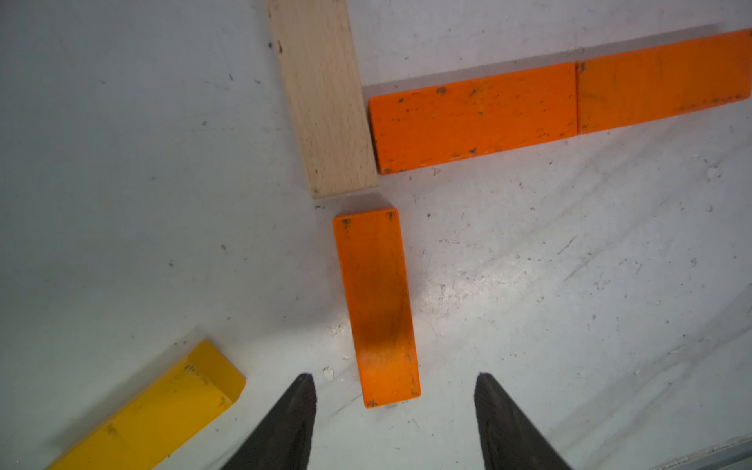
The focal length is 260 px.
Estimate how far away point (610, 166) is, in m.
0.134
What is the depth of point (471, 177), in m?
0.127
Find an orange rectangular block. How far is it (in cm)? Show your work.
Pixel: (366, 232)
Opposite edges: (364, 212), (394, 402)
Apparent size = √((394 − 364)² + (402 − 212)²) = 192 px
Physical size ≈ 8.9 cm
Distance from the camera = focal length × physical size ÷ apparent size = 260 × 8.9 ÷ 192 = 12.1 cm
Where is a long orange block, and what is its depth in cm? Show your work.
Pixel: (479, 116)
Opposite edges: (373, 136), (575, 100)
Apparent size = √((575 − 373)² + (136 − 100)²) = 205 px
Physical size ≈ 8.7 cm
Distance from the camera = focal length × physical size ÷ apparent size = 260 × 8.7 ÷ 205 = 11.0 cm
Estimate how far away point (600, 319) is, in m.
0.152
